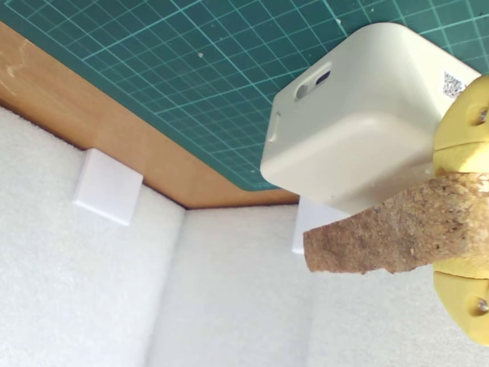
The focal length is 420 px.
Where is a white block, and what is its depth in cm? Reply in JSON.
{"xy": [355, 119], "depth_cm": 21.3}
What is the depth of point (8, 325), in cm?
41.4
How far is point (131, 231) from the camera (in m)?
0.529
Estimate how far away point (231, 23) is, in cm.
24.7
